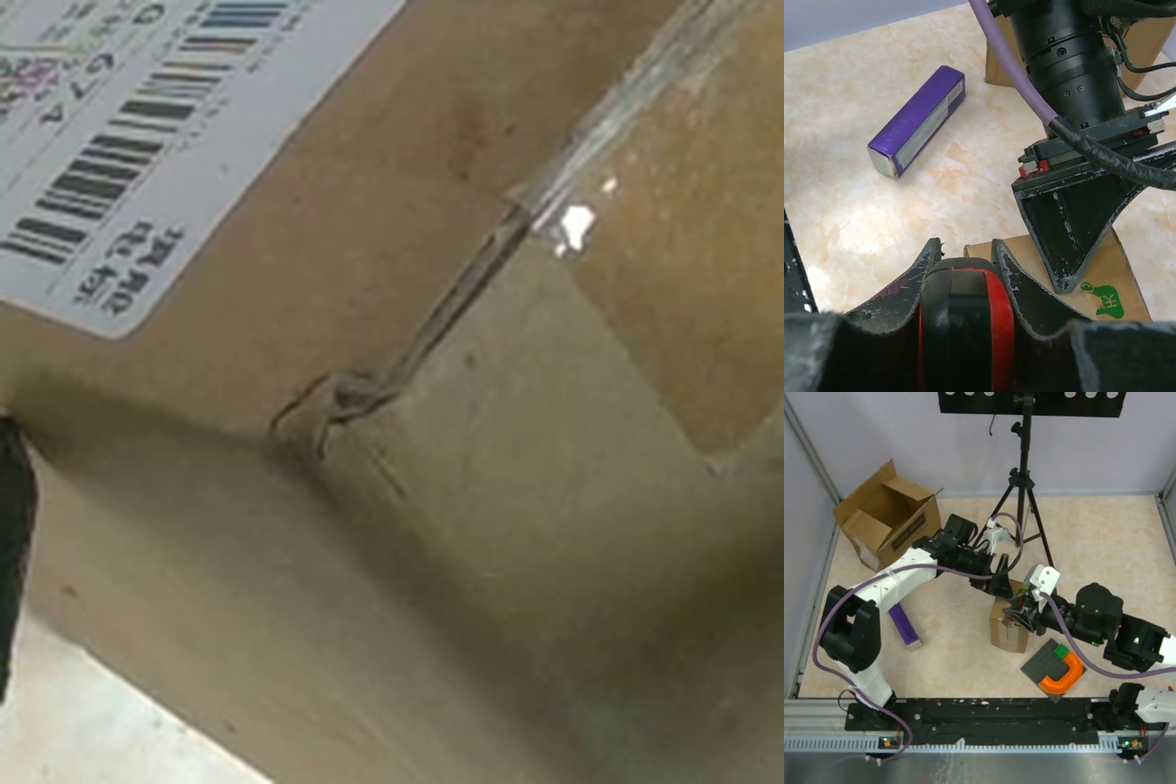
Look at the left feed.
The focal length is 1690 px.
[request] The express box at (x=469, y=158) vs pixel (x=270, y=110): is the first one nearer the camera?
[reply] Yes
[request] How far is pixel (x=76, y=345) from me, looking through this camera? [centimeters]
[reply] Pixel (x=76, y=345) sits about 12.9 centimeters away.
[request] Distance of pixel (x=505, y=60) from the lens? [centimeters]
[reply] 12.1 centimeters or so.
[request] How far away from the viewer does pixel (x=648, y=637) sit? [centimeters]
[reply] Somewhere near 12.2 centimeters.
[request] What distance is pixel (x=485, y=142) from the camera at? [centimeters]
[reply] 11.6 centimeters from the camera.
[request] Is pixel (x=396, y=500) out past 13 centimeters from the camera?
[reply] No
